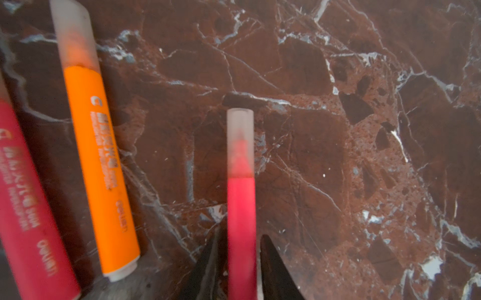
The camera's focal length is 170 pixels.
1. Imagine a barrier running down the left edge of the frame. Which would be nearer to it sideways, the translucent pen cap near (72, 25) or the red-pink pen near (241, 185)?
The translucent pen cap.
2. If the camera panned left, would the orange pen near (116, 238)'s distance from the centre of the view grow?
No.
3. Was the camera aimed too far left to have the orange pen near (116, 238) centred?
No.
4. Is the horizontal gap from the translucent pen cap near (72, 25) to the right edge bigger than half the image width?
Yes.
